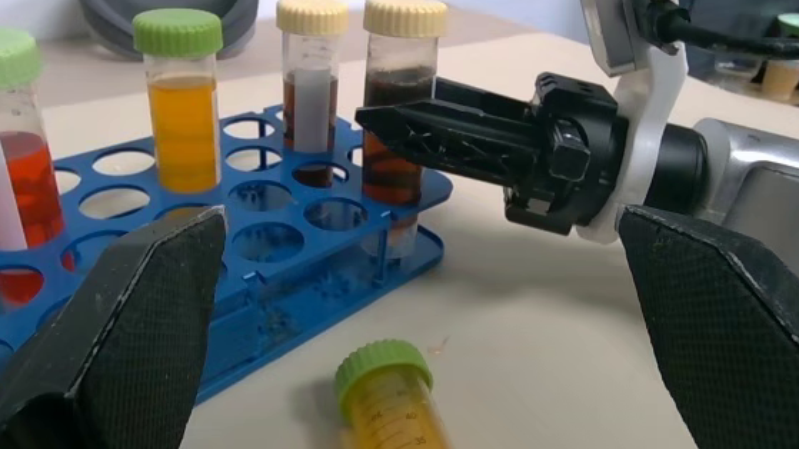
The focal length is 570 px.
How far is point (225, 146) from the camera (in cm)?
29.8
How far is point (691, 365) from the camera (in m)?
0.078
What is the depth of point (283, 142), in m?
0.301
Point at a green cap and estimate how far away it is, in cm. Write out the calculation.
Position in the image: (173, 32)
Endpoints: (135, 33), (220, 33)
Span in the image = 220 - 135 = 85 px
Actual span ≈ 3.3 cm
Depth = focal length × actual span / span in the image = 570 × 3.3 / 85 = 22.1 cm
